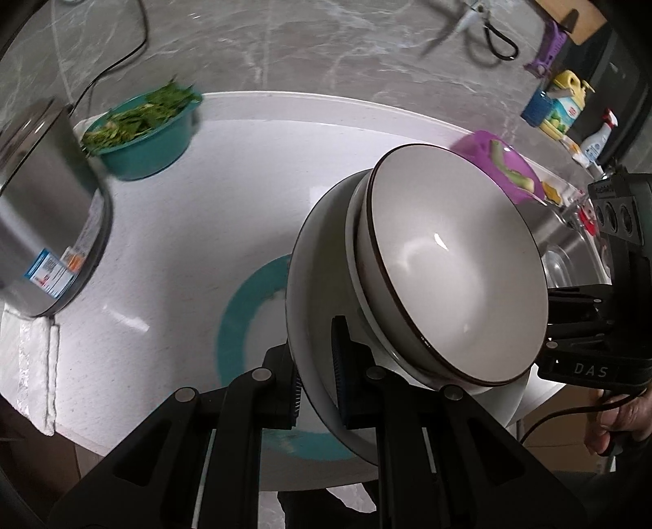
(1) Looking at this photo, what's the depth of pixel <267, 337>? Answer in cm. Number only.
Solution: 23.2
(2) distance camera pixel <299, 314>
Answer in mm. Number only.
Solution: 96
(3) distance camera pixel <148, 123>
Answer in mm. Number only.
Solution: 263
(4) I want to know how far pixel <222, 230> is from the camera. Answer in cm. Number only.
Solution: 27.9
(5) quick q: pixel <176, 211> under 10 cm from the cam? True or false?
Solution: False.
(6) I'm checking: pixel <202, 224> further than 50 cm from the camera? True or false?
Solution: False.
